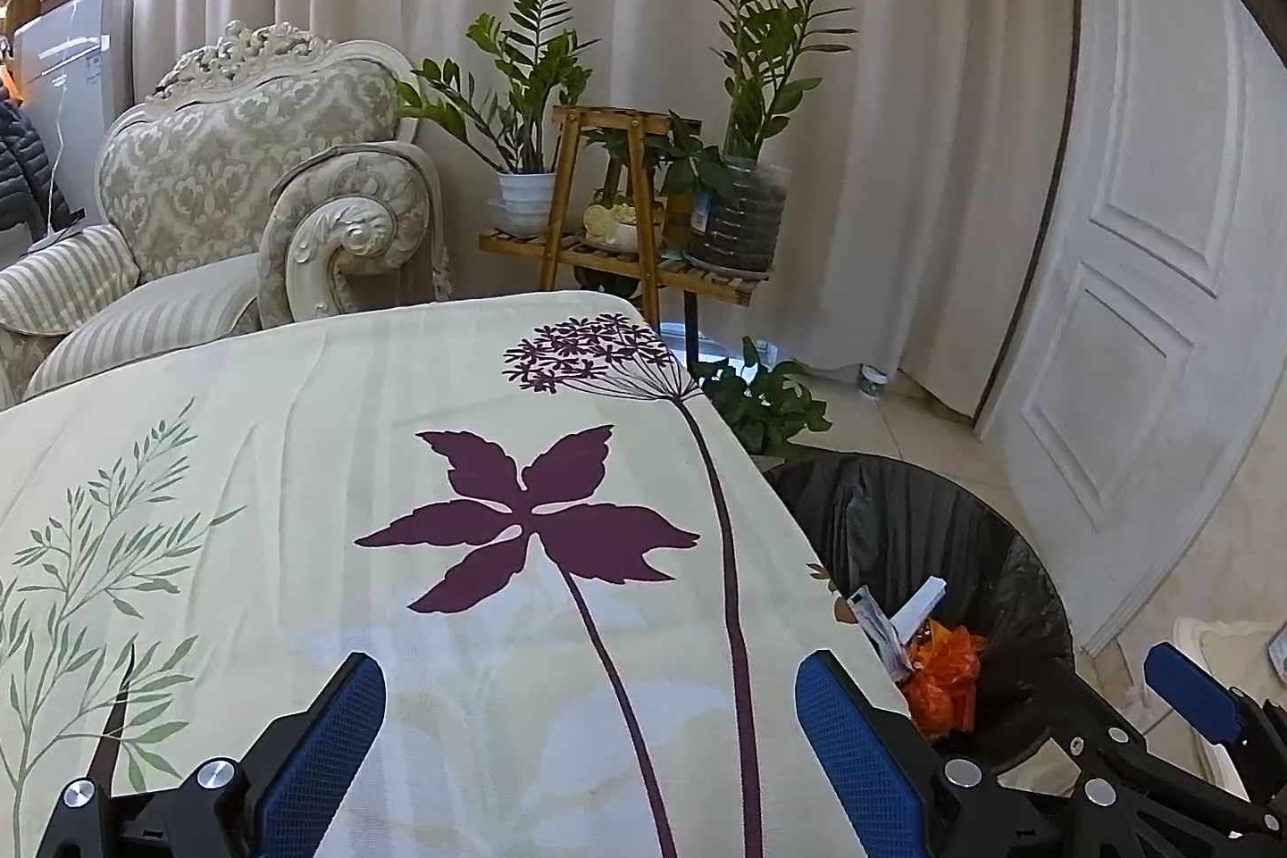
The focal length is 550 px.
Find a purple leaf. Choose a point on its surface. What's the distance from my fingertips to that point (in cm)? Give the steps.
Where the fingertips would meet: pixel (591, 655), depth: about 13.1 cm
Purple leaf: pixel (568, 472), depth: about 25.0 cm
Ahead = object depth - fingertip depth = 25.0 - 13.1 = 11.9 cm
Right of the fingertips: about -1.1 cm
Down from the fingertips: about -5.3 cm
Total distance = sqrt(ahead^2 + right^2 + down^2) = sqrt(11.9^2 + (-1.1)^2 + (-5.3)^2) = 13.1 cm
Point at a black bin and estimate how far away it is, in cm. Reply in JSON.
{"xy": [885, 525], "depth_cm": 38.9}
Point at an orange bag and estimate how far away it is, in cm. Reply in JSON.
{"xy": [940, 694], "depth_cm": 29.1}
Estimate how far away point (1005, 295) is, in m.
1.22
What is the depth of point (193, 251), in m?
1.13
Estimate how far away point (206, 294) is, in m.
0.81
